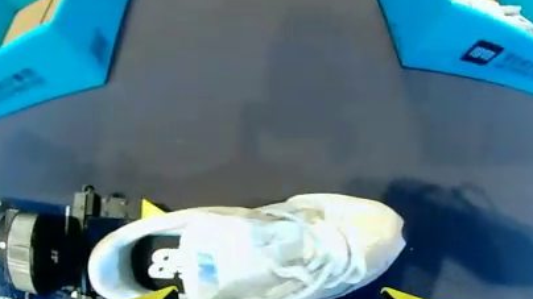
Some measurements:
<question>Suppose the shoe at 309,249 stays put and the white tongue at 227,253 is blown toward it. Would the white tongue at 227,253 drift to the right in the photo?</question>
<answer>Yes.</answer>
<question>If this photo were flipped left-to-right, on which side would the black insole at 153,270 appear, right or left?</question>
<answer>Right.</answer>
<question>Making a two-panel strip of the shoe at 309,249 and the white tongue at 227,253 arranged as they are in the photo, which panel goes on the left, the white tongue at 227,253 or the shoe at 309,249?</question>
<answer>The white tongue.</answer>
